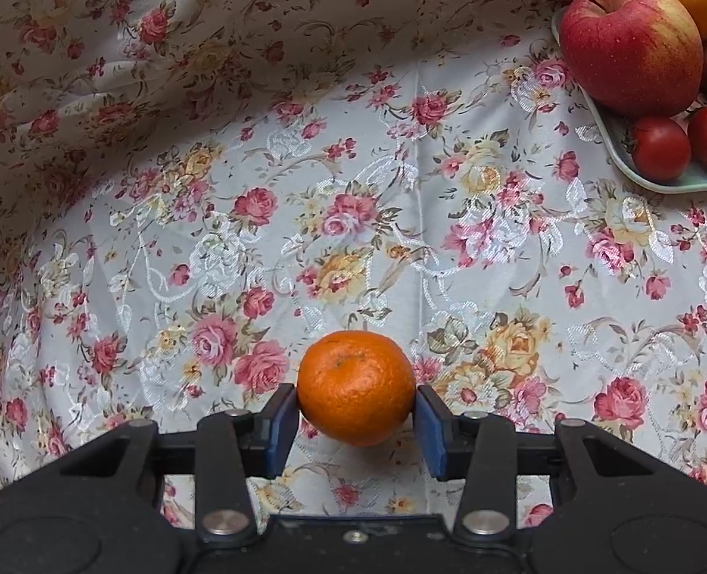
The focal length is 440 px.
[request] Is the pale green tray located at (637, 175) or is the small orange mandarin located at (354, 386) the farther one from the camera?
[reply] The pale green tray is further away.
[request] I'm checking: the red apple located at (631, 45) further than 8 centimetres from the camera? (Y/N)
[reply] Y
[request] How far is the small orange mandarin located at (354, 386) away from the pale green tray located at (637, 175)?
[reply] I'd say 17.1 centimetres.
